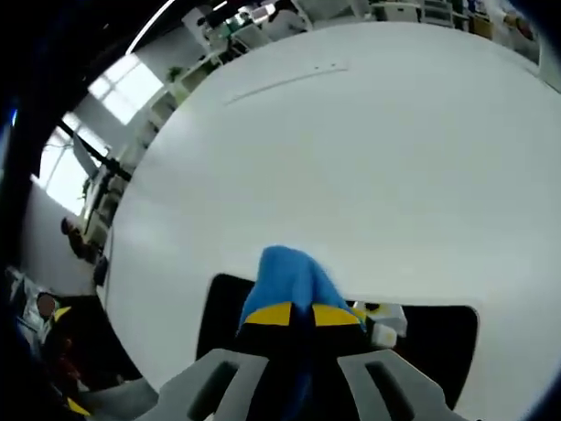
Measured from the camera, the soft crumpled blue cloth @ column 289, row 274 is 12.3 centimetres away.
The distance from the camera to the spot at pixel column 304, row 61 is 35.9 centimetres.
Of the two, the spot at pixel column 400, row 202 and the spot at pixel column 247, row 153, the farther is the spot at pixel column 247, row 153.
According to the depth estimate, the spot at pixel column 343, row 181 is 16.7 centimetres from the camera.
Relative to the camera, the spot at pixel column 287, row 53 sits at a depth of 45.7 centimetres.
